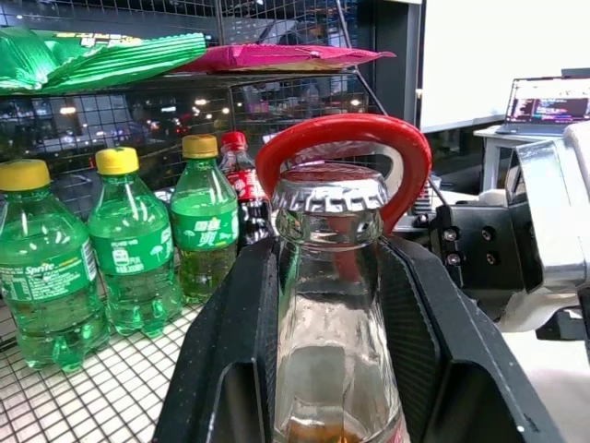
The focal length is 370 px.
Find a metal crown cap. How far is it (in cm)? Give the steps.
Pixel: (335, 188)
Edges: (276, 187), (385, 187)
Size in pixels = 385 − 276 = 109 px
Physical size ≈ 2.7 cm
Depth = focal length × physical size ÷ size in pixels = 370 × 2.7 ÷ 109 = 9.2 cm
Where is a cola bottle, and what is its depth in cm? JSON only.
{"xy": [238, 168], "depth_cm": 42.9}
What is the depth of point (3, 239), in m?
0.24
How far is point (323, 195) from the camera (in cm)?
8.4
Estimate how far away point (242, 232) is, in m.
0.41
